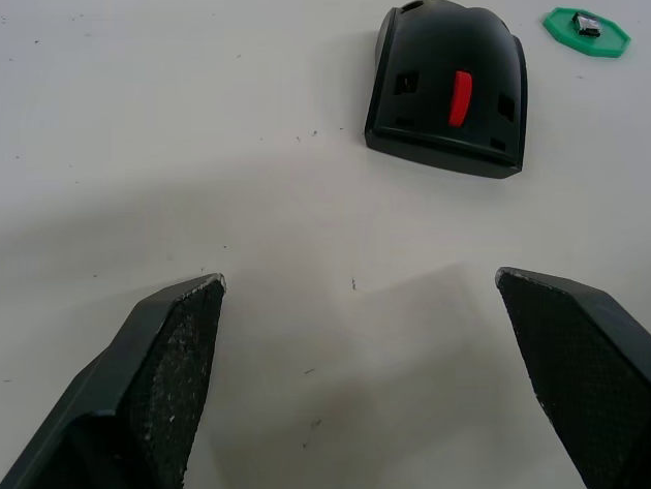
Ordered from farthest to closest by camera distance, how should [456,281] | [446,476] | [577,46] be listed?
[577,46], [456,281], [446,476]

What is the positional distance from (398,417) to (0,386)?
3.78 inches

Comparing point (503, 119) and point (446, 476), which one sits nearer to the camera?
point (446, 476)

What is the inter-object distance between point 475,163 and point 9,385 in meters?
0.154

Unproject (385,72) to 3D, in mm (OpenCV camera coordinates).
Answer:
(23, -66, 155)

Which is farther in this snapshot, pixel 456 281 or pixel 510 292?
pixel 456 281

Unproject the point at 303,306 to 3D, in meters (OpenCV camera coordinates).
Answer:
(-0.006, 0.018, 0.116)

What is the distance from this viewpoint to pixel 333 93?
175 millimetres

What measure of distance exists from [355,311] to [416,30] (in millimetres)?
116

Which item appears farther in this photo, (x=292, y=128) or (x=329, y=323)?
(x=292, y=128)

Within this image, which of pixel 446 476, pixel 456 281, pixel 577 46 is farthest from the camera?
pixel 577 46

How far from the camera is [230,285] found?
11.6cm

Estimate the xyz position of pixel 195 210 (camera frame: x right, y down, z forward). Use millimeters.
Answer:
(-41, -11, 129)

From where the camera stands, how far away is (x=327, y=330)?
113 mm

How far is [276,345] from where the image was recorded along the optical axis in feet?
0.356

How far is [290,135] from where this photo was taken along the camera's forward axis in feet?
0.514

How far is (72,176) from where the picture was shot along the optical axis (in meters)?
0.130

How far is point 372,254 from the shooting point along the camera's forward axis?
0.129 metres

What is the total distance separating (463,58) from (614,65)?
150 mm

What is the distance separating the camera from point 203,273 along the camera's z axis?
0.116m

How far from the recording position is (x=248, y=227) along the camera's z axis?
128 millimetres

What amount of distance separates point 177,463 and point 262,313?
0.048 metres

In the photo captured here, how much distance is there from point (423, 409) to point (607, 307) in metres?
0.052
